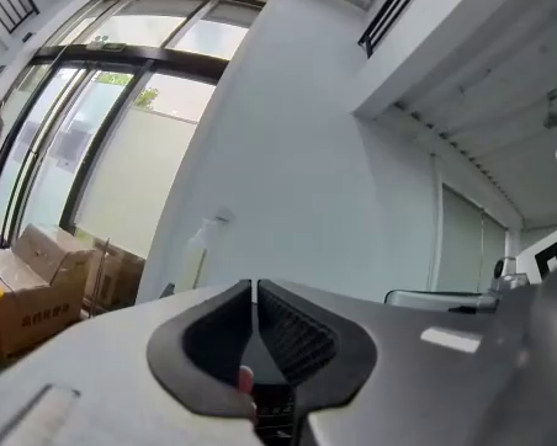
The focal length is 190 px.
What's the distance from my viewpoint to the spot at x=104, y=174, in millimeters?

Approximately 1137 mm

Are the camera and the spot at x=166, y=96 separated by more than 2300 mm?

No

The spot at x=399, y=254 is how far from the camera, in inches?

Approximately 56.0 in

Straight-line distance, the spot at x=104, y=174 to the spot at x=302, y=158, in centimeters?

Approximately 165.1 cm

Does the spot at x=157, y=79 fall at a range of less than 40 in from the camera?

No

